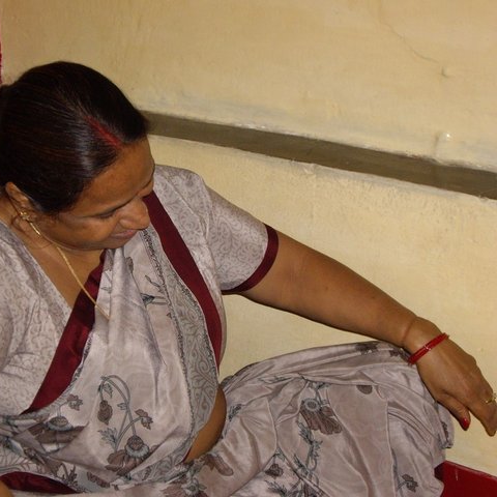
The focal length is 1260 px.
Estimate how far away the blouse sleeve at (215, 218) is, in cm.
161.0
